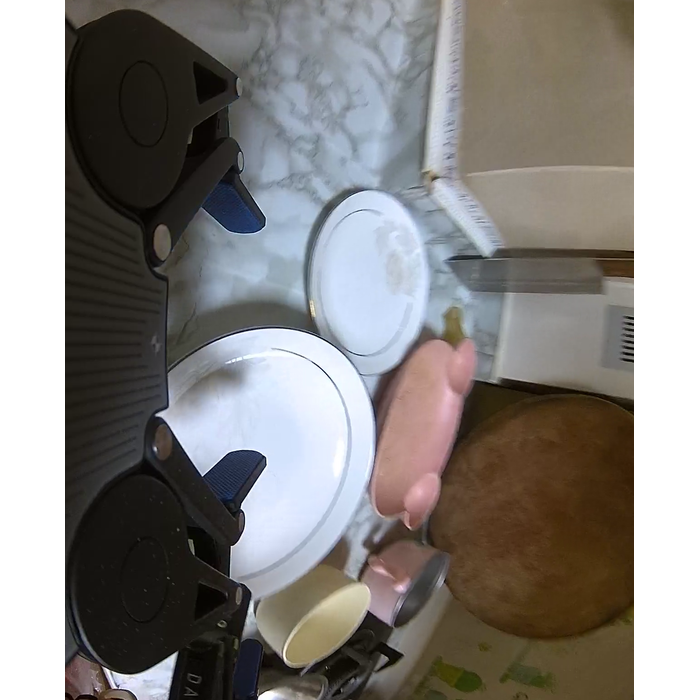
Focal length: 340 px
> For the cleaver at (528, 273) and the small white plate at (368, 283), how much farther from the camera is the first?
0.065 m.
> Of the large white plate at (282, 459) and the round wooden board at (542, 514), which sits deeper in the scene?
The round wooden board.
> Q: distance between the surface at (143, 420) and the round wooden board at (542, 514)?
0.477 m.
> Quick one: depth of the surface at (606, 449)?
0.316 m.
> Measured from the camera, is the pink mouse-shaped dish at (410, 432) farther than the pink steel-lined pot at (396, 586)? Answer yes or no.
Yes.
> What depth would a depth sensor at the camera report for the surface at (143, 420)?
0.054 m.
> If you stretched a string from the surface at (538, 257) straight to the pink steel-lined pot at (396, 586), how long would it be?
0.393 m.
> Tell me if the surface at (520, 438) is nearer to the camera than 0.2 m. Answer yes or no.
No.
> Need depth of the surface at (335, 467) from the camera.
0.270 m.
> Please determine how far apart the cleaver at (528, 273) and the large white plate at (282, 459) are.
0.343 m.
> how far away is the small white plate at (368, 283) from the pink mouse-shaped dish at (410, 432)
0.187 m.
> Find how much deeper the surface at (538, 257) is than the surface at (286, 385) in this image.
0.099 m.
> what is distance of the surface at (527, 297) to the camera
0.431 m.
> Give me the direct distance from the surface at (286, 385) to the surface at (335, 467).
0.089 m.
